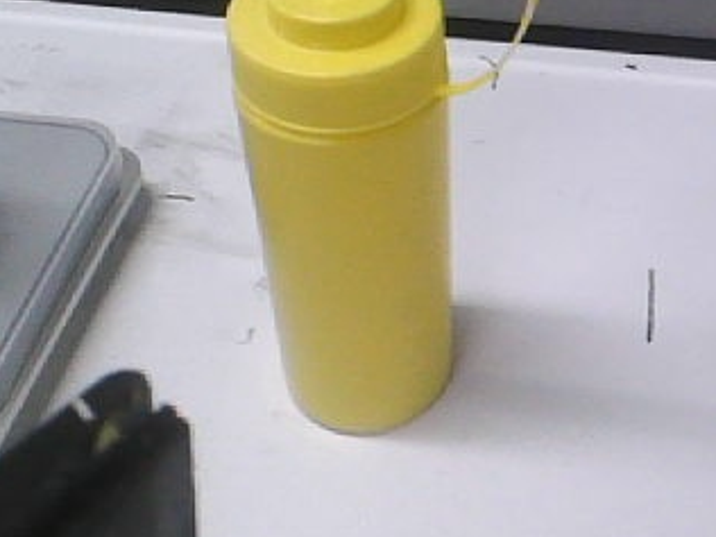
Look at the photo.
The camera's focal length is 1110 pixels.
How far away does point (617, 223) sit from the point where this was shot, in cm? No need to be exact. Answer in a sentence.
Point (617, 223) appears at a camera distance of 47 cm.
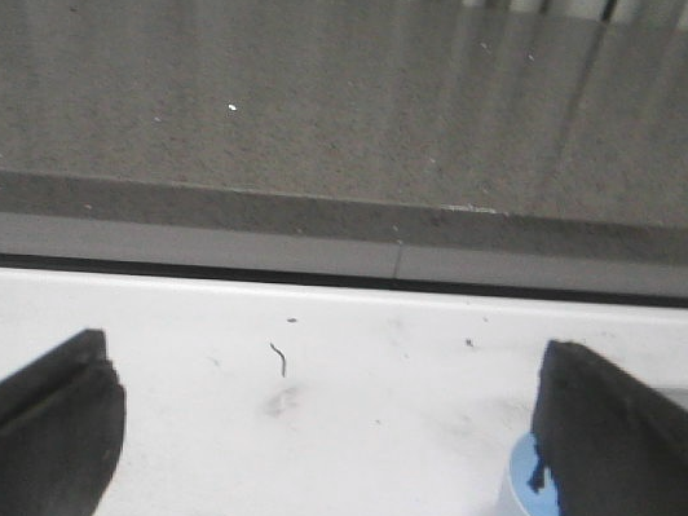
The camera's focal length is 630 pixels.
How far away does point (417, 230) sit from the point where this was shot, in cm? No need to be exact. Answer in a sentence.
Point (417, 230) appears at a camera distance of 52 cm.
